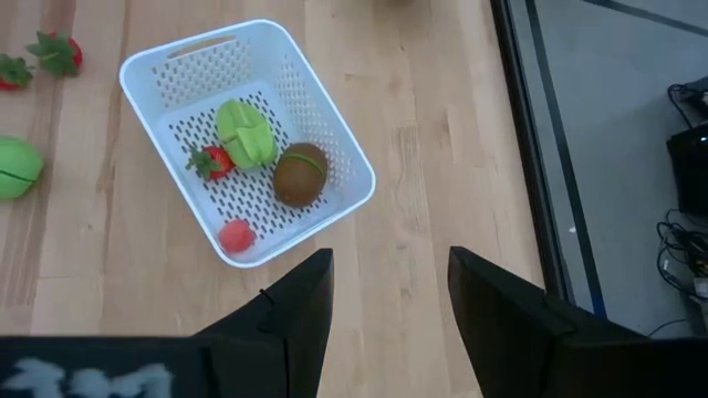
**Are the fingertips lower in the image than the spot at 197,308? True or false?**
False.

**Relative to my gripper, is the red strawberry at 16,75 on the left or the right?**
Left.

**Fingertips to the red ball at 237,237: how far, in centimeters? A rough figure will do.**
About 25 cm.

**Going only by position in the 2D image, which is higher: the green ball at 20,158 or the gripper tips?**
The green ball at 20,158.

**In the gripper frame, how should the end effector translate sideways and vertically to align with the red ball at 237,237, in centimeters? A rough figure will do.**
Left: 12 cm and down: 9 cm.

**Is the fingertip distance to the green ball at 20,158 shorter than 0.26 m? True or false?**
False.

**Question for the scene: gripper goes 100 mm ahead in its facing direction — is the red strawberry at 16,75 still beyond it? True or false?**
True.

